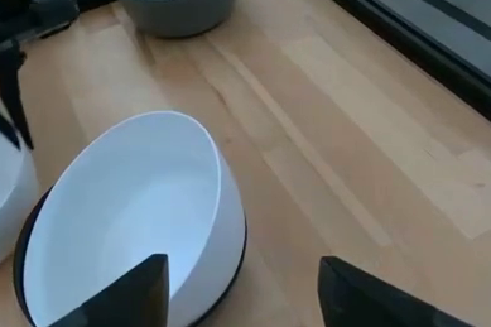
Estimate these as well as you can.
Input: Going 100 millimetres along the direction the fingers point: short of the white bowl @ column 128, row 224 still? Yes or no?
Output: Yes
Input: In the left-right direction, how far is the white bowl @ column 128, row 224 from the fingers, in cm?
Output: Left: 7.5 centimetres
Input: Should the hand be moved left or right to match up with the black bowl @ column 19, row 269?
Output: Left
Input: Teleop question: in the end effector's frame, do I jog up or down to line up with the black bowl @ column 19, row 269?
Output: Down
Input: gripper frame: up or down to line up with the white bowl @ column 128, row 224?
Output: Down
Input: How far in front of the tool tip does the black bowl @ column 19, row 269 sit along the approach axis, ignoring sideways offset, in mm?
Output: Around 148 millimetres
